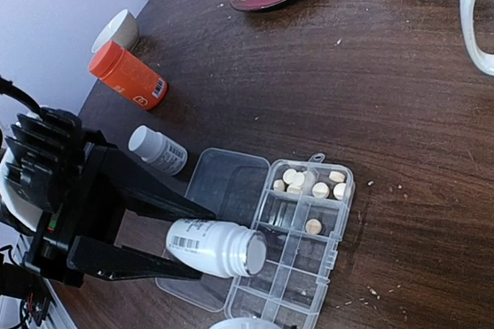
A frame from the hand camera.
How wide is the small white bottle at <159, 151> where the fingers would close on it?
0.032 metres.
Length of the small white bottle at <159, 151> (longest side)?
0.064 metres.
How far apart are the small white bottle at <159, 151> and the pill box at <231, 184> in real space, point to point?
0.083 metres.
